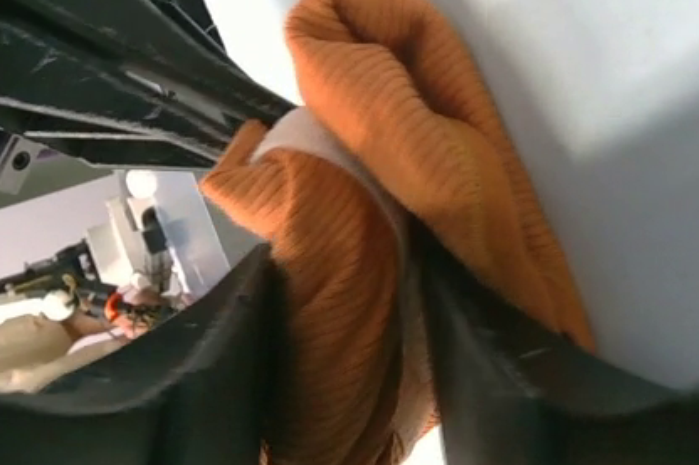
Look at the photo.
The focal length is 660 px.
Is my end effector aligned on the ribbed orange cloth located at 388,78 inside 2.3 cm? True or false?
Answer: false
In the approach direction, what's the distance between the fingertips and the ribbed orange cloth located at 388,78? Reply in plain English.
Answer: To be level with the ribbed orange cloth located at 388,78, the gripper must still advance 13 mm.
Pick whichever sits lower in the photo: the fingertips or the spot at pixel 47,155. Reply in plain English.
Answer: The fingertips are lower in the photo.
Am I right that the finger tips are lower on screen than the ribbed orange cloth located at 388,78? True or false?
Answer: True.
